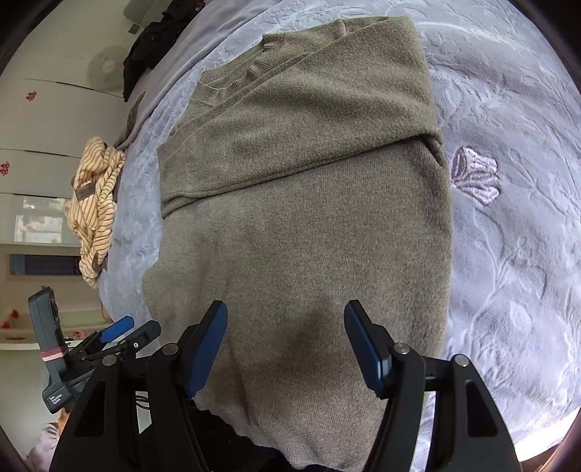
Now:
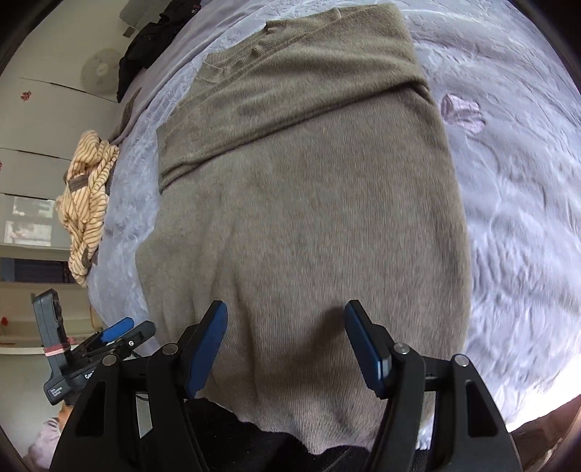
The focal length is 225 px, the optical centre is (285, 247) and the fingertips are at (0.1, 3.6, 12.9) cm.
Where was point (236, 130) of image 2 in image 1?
[230, 173]
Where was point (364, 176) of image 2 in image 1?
[353, 255]
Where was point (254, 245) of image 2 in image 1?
[245, 309]
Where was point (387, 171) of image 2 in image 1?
[377, 252]
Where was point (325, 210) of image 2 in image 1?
[310, 288]
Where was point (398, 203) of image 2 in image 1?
[381, 293]
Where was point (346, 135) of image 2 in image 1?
[340, 200]
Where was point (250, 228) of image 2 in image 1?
[242, 288]
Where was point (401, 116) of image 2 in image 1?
[404, 179]
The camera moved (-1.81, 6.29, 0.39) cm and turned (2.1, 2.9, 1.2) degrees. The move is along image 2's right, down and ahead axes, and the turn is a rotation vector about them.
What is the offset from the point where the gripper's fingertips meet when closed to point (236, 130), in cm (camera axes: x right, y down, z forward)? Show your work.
In image 1: (230, 173)
Lens distortion: too large to triangulate
Depth ≈ 24.2 cm
Right of the camera ≈ -6.0 cm
Down from the camera ≈ -14.1 cm
From the fingertips = (right, down, depth) − fingertips = (-6.0, -14.1, 24.2) − (0.1, 3.6, 12.9) = (-6.1, -17.7, 11.3) cm
Is that point where the fingertips would close? no
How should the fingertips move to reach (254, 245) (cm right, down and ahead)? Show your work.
In image 1: (245, 309)
Lens distortion: small
Without the rotation = (245, 309) rotated by (-2.1, -2.9, -1.2) degrees = (234, 320)
Parallax in y = 320 − 245 = 75 px
Pixels from centre = 320 − 247 = 73 px
Depth = (focal length × move down − pixels from centre × move ahead) / parallax = (225 × 6.29 − 73 × 0.39) / 75 = (1415.25 − 28.47) / 75 = 1386.78 / 75 = 18.5 cm
Right of the camera = (x − centre x) × depth / focal length = (254 − 285) × 18.5 / 225 = -2.5 cm
Down from the camera = (y − centre y) × depth / focal length = (245 − 247) × 18.5 / 225 = -0.2 cm
From the fingertips = (right, down, depth) − fingertips = (-2.5, -0.2, 18.5) − (0.1, 3.6, 12.9) = (-2.6, -3.8, 5.6) cm
Is that point where the fingertips would close? no
